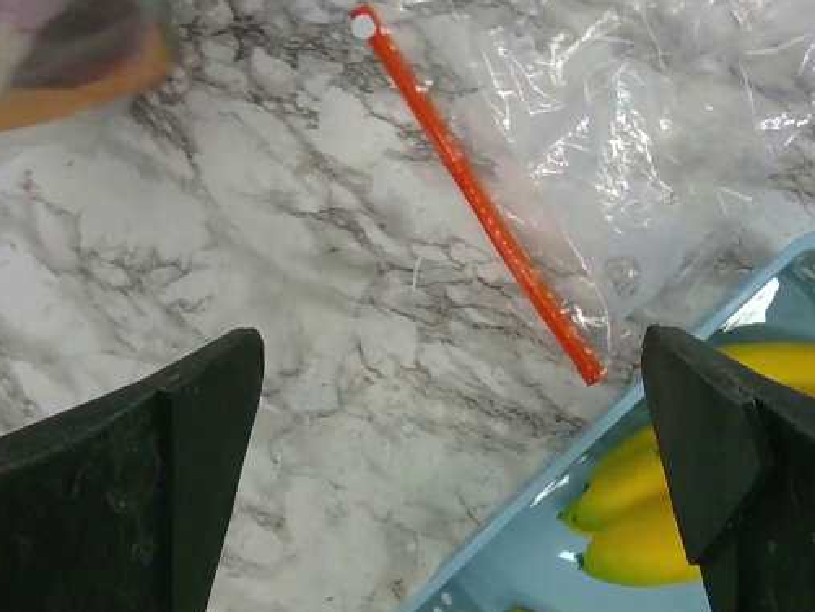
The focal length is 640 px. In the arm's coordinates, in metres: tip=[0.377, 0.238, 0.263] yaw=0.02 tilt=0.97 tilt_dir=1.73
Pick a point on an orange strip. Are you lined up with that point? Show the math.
Orange strip: at (440, 135)
Spot straight below the gripper: (542, 318)
Error right in the image ≈ -0.060 m
Error up in the image ≈ 0.109 m
Image right, in the arm's axes = (cos(yaw), sin(yaw)) = (cos(0.02), sin(0.02)) = (1.000, 0.020)
Image up, in the arm's axes = (-sin(yaw), cos(yaw)) = (-0.020, 1.000)
Move = error right × image right + error up × image up = -0.060 × (1.000, 0.020) + 0.109 × (-0.020, 1.000) = (-0.062, 0.108) m
Target = tip + move = (0.377, 0.238) + (-0.062, 0.108) = (0.315, 0.346) m
Length of the move = √((-0.062)² + 0.108²) = 0.125 m
Lined up (within 0.02 m)? 0.125 ≥ 0.02, so no
